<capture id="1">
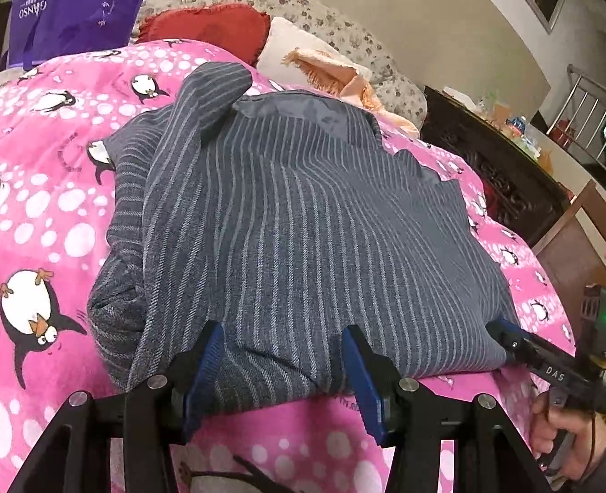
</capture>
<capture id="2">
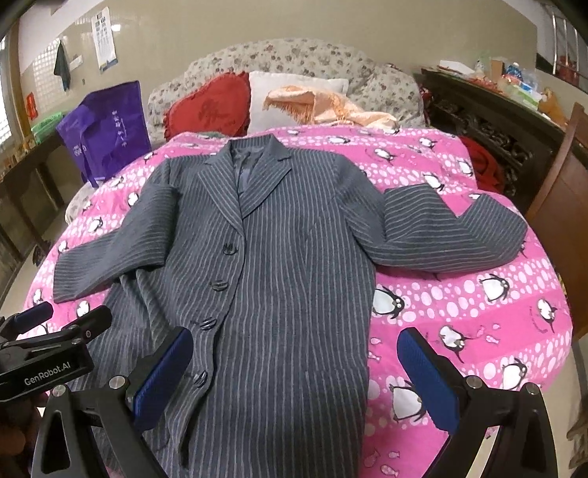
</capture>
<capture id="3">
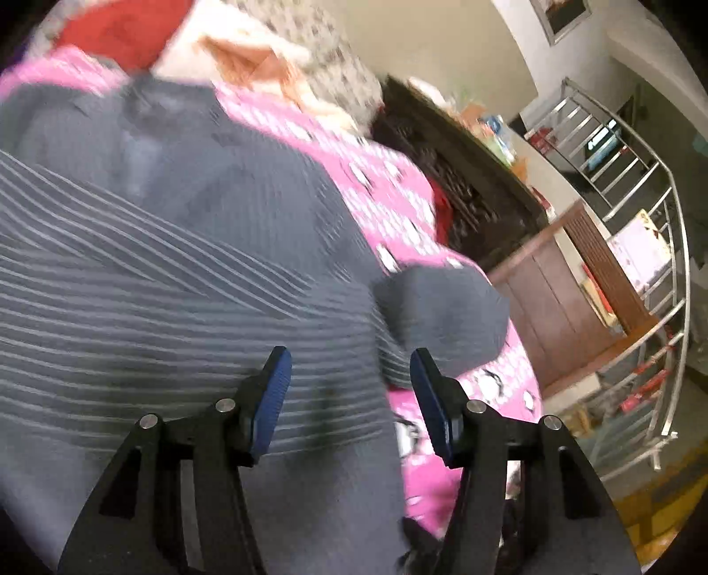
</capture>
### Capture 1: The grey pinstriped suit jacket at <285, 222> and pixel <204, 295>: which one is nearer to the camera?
Going with pixel <204, 295>.

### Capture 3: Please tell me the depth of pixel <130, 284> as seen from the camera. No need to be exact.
125mm, roughly.

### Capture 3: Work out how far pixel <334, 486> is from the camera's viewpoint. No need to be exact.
That's 139mm.

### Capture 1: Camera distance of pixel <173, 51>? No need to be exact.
Around 280mm.

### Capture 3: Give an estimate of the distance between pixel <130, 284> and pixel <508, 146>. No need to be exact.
Estimated: 1537mm.

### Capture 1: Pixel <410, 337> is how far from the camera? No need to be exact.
About 145mm.

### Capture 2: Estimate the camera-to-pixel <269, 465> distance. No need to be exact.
About 142mm.

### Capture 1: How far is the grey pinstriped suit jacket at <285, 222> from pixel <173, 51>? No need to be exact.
That's roughly 321mm.

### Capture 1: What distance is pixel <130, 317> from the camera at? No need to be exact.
Estimated at 90mm.

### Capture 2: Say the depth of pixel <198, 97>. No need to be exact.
The camera is 841mm from pixel <198, 97>.

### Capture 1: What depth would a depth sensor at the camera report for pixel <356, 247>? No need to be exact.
The depth is 174mm.

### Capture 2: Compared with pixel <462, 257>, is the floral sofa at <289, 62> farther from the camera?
Yes.

